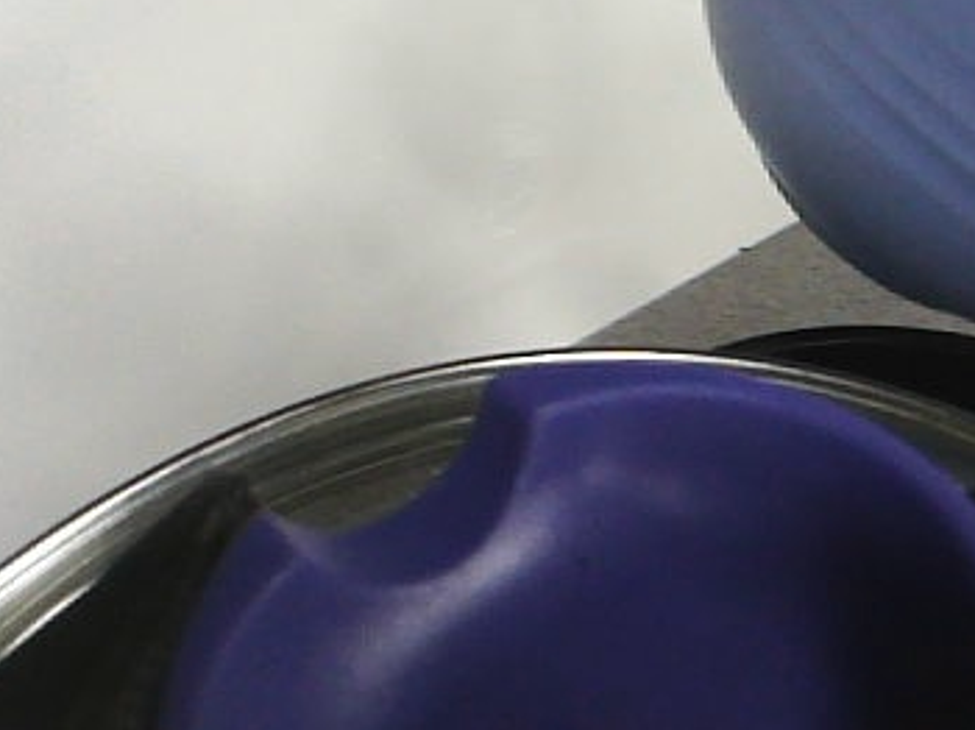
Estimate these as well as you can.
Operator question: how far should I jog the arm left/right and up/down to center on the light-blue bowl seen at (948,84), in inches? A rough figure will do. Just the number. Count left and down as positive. (-2, +0)
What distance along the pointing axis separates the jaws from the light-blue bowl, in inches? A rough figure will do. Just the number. 4
